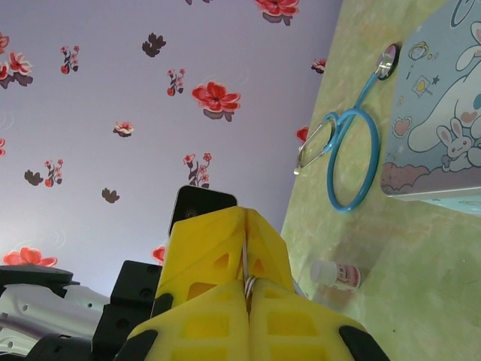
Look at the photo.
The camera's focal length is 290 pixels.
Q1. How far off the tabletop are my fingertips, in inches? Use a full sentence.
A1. The tool tip's height over the tabletop is 6.9 inches.

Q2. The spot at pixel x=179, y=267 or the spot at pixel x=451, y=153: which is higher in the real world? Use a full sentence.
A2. Of the spot at pixel x=179, y=267 and the spot at pixel x=451, y=153, the spot at pixel x=179, y=267 is higher.

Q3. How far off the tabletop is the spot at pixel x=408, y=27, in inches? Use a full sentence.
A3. Relative to the tabletop, the height of the spot at pixel x=408, y=27 is 0.0 inches.

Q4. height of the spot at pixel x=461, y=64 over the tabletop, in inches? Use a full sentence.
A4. Relative to the tabletop, the height of the spot at pixel x=461, y=64 is 2.9 inches.

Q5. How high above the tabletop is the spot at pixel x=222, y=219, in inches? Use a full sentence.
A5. Measured up from the tabletop, the spot at pixel x=222, y=219 is at 7.4 inches.

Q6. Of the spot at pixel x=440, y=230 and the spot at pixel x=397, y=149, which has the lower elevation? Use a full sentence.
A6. The one that's lower is the spot at pixel x=440, y=230.

